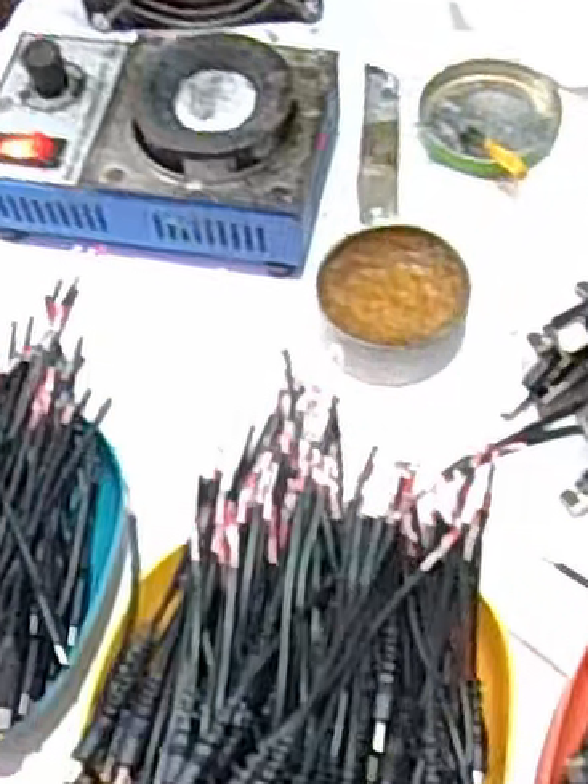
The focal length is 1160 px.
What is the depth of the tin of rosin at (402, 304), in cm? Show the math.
Edge pixels: (394, 223), (394, 387)
Actual span: about 6.9 cm
Apparent span = 387 - 223 = 164 px
Depth = focal length * actual span / apparent span = 1160 * 6.9 / 164 = 48.8 cm
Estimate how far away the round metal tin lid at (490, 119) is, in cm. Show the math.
Edge pixels: (417, 119), (561, 119)
Actual span: about 6.8 cm
Apparent span = 561 - 417 = 144 px
Depth = focal length * actual span / apparent span = 1160 * 6.8 / 144 = 54.8 cm
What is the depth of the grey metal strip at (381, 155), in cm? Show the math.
Edge pixels: (381, 68), (377, 225)
Actual span: about 7.3 cm
Apparent span = sqrt((381 - 377)^2 + (225 - 68)^2) = 157 px
Depth = focal length * actual span / apparent span = 1160 * 7.3 / 157 = 53.9 cm
